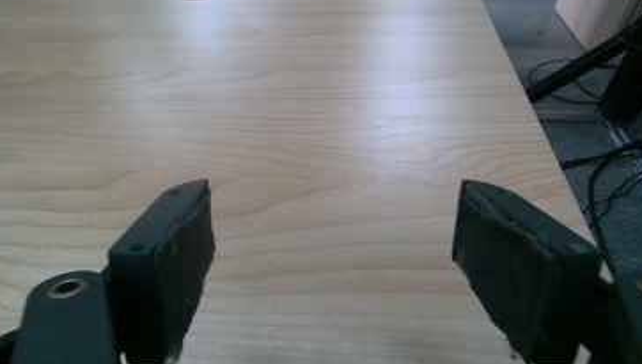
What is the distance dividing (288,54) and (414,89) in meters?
0.093

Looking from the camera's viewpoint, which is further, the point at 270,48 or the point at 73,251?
the point at 270,48

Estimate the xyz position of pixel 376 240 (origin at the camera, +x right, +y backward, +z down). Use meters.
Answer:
(0.021, -0.150, 0.023)

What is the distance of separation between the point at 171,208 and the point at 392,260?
0.291ft

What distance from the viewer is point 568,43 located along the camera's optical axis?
1.583 meters

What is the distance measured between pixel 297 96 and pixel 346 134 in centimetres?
4.6

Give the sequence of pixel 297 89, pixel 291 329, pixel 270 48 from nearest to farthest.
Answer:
pixel 291 329
pixel 297 89
pixel 270 48

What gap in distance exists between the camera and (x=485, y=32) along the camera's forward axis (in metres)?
0.274

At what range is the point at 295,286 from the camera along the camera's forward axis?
0.450 feet

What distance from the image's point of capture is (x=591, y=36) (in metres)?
1.513

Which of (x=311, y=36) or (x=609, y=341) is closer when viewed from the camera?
(x=609, y=341)

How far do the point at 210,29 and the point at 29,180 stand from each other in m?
0.180

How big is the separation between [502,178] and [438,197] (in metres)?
0.032

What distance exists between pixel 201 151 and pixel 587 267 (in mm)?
168

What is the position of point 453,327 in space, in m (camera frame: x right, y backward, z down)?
(0.042, -0.125, 0.047)

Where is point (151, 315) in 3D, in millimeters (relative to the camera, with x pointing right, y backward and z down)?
(-30, -67, 24)

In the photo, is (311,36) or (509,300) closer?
(509,300)

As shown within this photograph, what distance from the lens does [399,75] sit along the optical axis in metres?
0.238

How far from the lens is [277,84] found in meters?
0.237

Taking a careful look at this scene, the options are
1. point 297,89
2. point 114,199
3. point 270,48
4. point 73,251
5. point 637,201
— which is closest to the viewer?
point 73,251

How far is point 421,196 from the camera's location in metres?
0.166

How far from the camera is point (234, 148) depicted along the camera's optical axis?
194 mm

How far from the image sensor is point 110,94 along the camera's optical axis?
0.783ft
